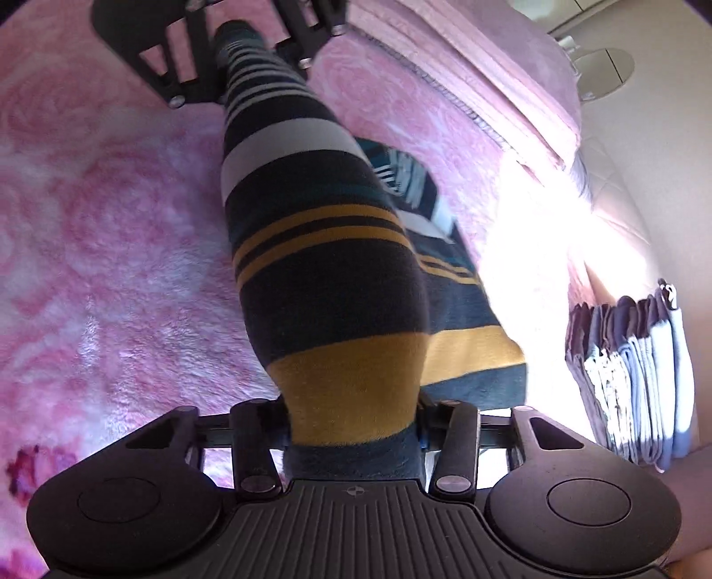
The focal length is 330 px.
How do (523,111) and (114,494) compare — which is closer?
(114,494)

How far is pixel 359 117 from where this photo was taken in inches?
15.20

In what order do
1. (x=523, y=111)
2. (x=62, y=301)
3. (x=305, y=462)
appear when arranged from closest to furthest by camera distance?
(x=305, y=462) → (x=62, y=301) → (x=523, y=111)

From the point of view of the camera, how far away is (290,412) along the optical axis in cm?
9.7

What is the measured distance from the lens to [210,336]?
0.18 meters

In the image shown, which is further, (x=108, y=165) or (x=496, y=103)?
(x=496, y=103)

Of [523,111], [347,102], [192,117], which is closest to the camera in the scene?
[192,117]

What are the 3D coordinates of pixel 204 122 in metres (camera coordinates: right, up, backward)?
(-0.119, 0.159, -0.228)

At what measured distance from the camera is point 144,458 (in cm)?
5.9

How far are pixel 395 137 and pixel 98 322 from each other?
1.393ft

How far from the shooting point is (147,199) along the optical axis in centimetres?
18.3

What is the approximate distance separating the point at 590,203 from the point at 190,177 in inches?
46.15

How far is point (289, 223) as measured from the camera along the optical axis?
0.11 m

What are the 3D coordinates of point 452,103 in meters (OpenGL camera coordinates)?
(0.231, 0.454, -0.596)

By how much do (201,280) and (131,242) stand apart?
5.3cm

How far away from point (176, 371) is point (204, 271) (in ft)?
0.22

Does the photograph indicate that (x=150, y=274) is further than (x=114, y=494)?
Yes

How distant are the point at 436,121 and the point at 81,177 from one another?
22.46 inches

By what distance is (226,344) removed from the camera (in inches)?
7.44

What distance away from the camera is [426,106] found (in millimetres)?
530

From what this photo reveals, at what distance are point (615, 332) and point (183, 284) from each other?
66.2 cm

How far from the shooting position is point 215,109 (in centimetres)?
24.0

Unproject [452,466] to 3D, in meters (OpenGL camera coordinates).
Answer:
(0.023, -0.033, -0.064)
